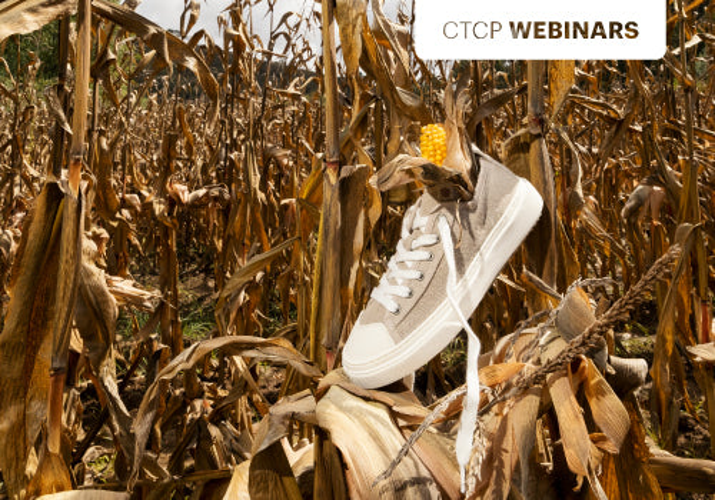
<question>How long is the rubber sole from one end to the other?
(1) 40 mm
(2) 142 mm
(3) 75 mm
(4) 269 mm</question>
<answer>4</answer>
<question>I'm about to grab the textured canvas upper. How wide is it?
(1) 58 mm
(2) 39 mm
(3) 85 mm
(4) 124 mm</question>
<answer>3</answer>
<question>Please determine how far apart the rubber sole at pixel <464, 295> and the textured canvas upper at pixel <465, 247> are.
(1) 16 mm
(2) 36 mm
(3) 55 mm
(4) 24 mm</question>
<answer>3</answer>
